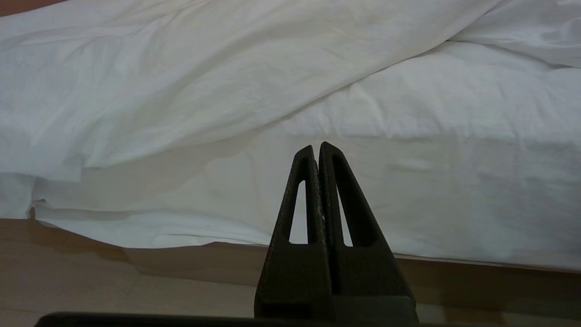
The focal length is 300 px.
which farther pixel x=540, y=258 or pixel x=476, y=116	pixel x=540, y=258
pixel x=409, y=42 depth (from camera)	42.7 cm
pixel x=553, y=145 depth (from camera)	36.0 cm
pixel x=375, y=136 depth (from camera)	39.3 cm
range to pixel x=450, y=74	41.6 cm
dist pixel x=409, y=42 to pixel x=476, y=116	14.2 cm
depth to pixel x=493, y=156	37.9 cm
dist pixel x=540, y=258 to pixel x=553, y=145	19.3 cm
